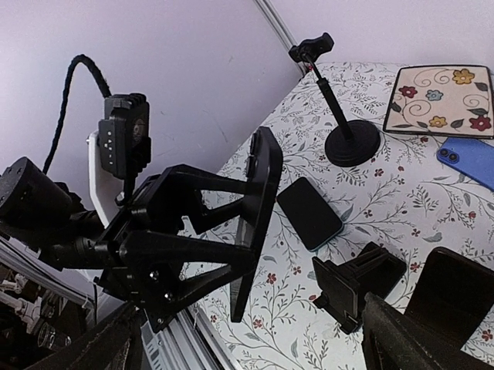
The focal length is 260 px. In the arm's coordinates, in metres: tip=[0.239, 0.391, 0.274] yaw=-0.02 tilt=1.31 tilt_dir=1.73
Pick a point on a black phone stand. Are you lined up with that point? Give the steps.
Black phone stand: pixel (374, 271)
Going straight down, the gripper lands at: (374, 356)
Gap right in the image: about 0.029 m
Gap up in the image: about 0.100 m
Image right, in the arm's axes = (cos(yaw), sin(yaw)) = (cos(-0.02), sin(-0.02)) = (1.000, -0.020)
Image up, in the arm's axes = (-sin(yaw), cos(yaw)) = (0.020, 1.000)
Move = gap right * image right + gap up * image up = 0.029 * (1.000, -0.020) + 0.100 * (0.020, 1.000) = (0.031, 0.099) m
Target = tip + move = (0.239, 0.391) + (0.031, 0.099) = (0.270, 0.490) m
Length of the move = sqrt(0.031^2 + 0.099^2) = 0.104 m
Lined up (within 0.02 m)? 0.104 >= 0.02, so no
